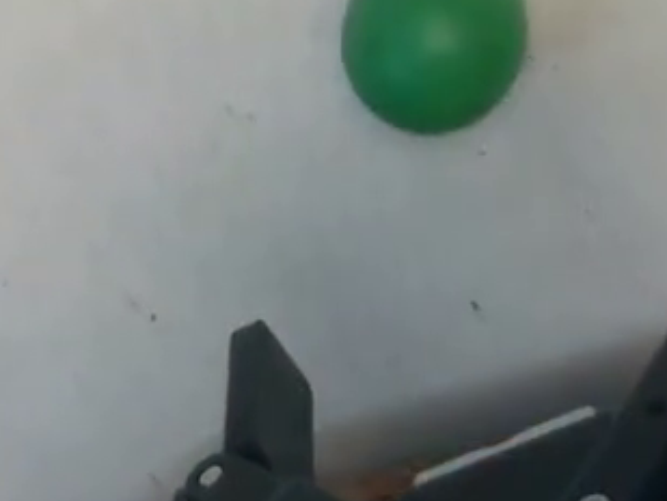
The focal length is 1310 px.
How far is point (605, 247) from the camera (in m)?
0.358
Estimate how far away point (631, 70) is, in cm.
32.6
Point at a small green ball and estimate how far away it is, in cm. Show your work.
Pixel: (437, 14)
Endpoints: (344, 35), (525, 35)
Size in the image = 525 - 344 = 181 px
Actual size: about 4.0 cm
Depth = focal length * actual size / size in the image = 1310 * 4.0 / 181 = 29.0 cm
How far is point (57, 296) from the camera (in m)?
0.391
